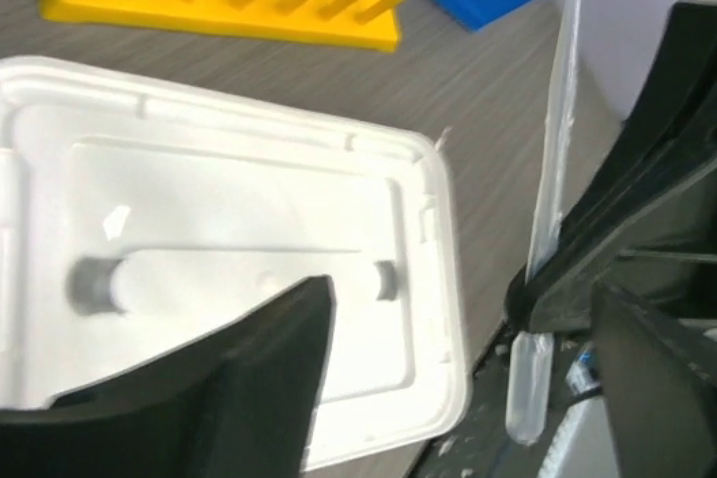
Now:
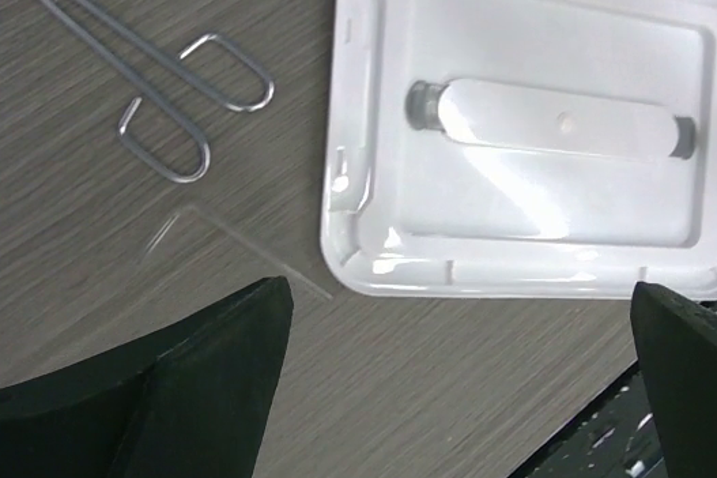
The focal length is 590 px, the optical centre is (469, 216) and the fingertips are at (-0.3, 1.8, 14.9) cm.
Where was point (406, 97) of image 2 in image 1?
[65, 278]
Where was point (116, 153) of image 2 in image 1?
out of view
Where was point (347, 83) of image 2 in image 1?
out of view
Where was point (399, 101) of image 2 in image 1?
[56, 284]
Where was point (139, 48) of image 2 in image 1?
out of view
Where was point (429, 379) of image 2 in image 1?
out of view
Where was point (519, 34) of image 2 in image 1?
[205, 196]
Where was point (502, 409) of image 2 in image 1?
out of view
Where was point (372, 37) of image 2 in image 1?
[13, 212]
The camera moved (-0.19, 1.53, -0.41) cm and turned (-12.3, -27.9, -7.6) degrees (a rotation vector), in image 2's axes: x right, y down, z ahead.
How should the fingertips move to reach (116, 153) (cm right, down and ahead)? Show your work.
Match in image 1: out of view, so can't triangulate
Estimated depth ≈ 29.8 cm
Right of the camera ≈ -18.0 cm
Down from the camera ≈ -3.2 cm
Offset = (right, down, depth) − fingertips = (-18.0, -3.2, 29.8) − (-0.3, 1.8, 14.9) = (-17.7, -5.0, 14.9) cm
If I closed now, would that point be between the fingertips? no
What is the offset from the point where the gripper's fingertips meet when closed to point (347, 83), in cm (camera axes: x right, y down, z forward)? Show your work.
Match in image 1: out of view, so can't triangulate
Estimated depth ≈ 32.5 cm
Right of the camera = (x − centre x) × depth / focal length = (347 − 469) × 32.5 / 590 = -6.7 cm
Down from the camera = (y − centre y) × depth / focal length = (83 − 216) × 32.5 / 590 = -7.3 cm
Offset = (right, down, depth) − fingertips = (-6.7, -7.3, 32.5) − (-0.3, 1.8, 14.9) = (-6.4, -9.1, 17.6) cm
If I closed now, would that point be between the fingertips? no
